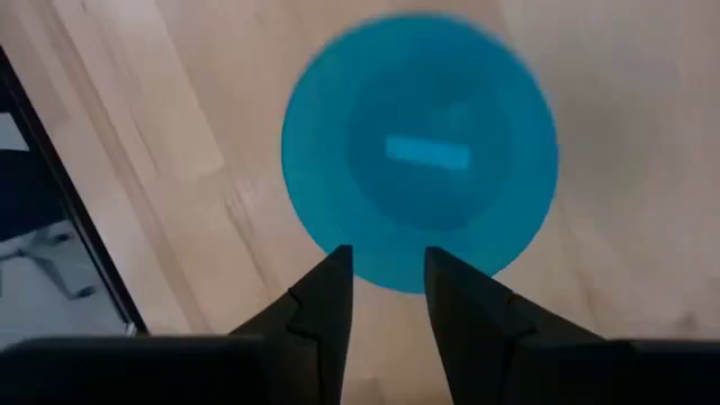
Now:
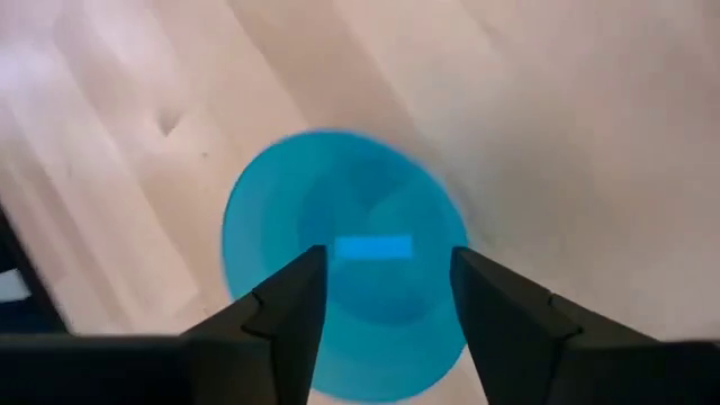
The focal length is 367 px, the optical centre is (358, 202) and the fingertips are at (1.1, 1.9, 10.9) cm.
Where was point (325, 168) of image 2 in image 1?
[406, 55]
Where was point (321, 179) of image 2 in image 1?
[398, 67]
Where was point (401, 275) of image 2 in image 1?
[447, 185]
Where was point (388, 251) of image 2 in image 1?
[442, 159]
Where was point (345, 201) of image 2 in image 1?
[418, 95]
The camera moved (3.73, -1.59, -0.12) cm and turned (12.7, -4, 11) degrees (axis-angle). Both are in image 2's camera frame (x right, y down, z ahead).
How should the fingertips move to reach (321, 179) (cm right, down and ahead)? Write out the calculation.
Same point in image 1: (398, 67)
Lens distortion: small
Corrected for the turn = (398, 67) rotated by (-12.7, 4, -11) degrees = (403, 145)
Shift in x = 403 - 321 = 82 px
Pixels from centre = 403 - 358 = 45 px
Depth = (focal length * move right - pixels from centre * move ahead) / shift = (367 * 3.73 - 45 * (-0.12)) / 82 = (1368.91 - (-5.4)) / 82 = 1374.31 / 82 = 16.8 cm
Right of the camera = (x - centre x) * depth / focal length = (321 - 358) * 16.8 / 367 = -1.7 cm
Down from the camera = (y - centre y) * depth / focal length = (179 - 202) * 16.8 / 367 = -1.1 cm
Offset = (right, down, depth) - fingertips = (-1.7, -1.1, 16.8) - (1.1, 1.9, 10.9) = (-2.8, -3.0, 5.9) cm
Between the fingers? no
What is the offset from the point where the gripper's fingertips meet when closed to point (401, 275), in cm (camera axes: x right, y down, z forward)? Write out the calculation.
Same point in image 1: (447, 185)
Lens distortion: small
Corrected for the turn = (447, 185) rotated by (-12.7, 4, -11) degrees = (478, 247)
Shift in x = 478 - 401 = 77 px
Pixels from centre = 478 - 358 = 120 px
Depth = (focal length * move right - pixels from centre * move ahead) / shift = (367 * 3.73 - 120 * (-0.12)) / 77 = (1368.91 - (-14.4)) / 77 = 1383.31 / 77 = 18.0 cm
Right of the camera = (x - centre x) * depth / focal length = (401 - 358) * 18.0 / 367 = 2.1 cm
Down from the camera = (y - centre y) * depth / focal length = (275 - 202) * 18.0 / 367 = 3.6 cm
Offset = (right, down, depth) - fingertips = (2.1, 3.6, 18.0) - (1.1, 1.9, 10.9) = (1.0, 1.7, 7.1) cm
Between the fingers? no
